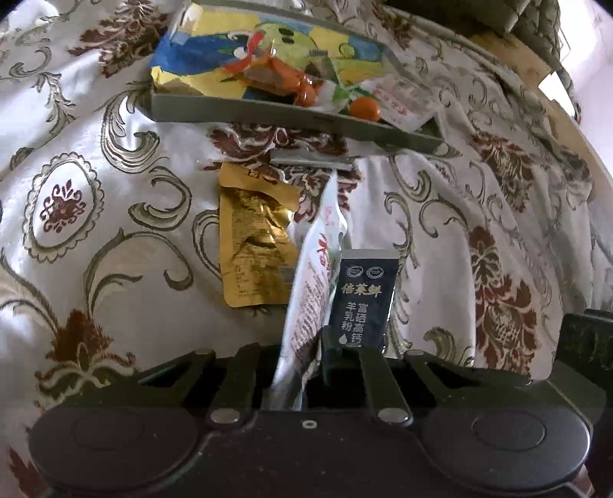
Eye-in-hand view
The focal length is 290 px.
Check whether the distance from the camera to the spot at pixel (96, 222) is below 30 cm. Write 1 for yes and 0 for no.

1

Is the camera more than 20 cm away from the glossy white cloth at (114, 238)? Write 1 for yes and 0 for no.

0

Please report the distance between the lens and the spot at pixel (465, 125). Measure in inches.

The camera is 15.0 in from the spot at pixel (465, 125).

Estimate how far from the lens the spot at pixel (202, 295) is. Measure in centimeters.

Estimated at 15.4 cm.

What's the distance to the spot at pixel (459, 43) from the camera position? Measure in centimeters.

Depth: 46.1 cm.

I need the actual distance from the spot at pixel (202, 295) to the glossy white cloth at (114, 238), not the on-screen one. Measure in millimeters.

It's about 66 mm.

